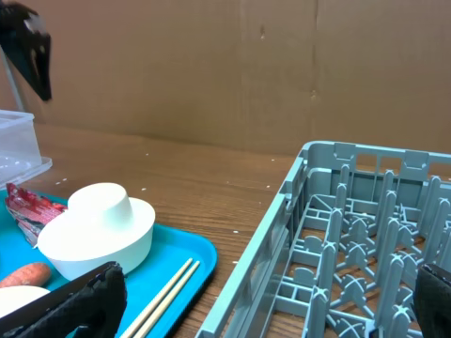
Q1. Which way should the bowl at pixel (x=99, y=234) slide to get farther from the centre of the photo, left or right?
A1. left

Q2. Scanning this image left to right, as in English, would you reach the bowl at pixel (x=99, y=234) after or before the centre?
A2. before

